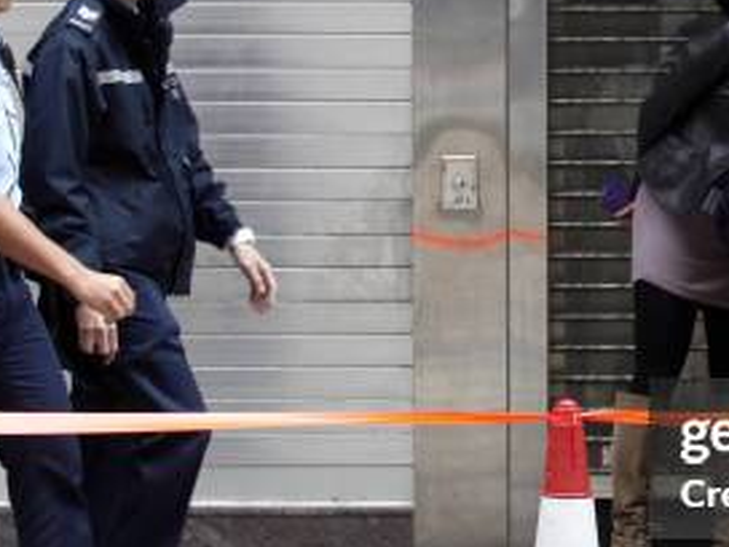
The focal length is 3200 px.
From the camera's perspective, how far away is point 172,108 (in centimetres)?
777

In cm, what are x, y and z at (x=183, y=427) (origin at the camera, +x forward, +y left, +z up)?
(756, 43, -36)

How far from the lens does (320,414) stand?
854 cm

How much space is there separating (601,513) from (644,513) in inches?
15.1

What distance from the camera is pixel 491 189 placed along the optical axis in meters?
9.05

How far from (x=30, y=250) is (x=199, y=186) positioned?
89 centimetres

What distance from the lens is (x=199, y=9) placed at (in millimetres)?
9092

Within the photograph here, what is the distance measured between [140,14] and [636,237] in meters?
1.75

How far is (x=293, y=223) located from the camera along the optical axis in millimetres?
9127

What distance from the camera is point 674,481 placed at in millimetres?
9126

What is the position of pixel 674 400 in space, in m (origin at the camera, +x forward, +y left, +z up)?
(8.85, -0.86, -0.35)

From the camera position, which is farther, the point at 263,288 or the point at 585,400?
the point at 585,400

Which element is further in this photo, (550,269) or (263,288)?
(550,269)

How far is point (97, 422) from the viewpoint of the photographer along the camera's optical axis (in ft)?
24.2

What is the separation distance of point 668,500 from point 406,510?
2.48ft

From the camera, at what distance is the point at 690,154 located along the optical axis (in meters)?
8.58

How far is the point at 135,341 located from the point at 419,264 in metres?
1.66

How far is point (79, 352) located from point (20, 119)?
0.61 meters

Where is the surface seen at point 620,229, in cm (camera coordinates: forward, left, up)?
(916, -73, 13)

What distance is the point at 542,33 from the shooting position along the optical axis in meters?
9.04
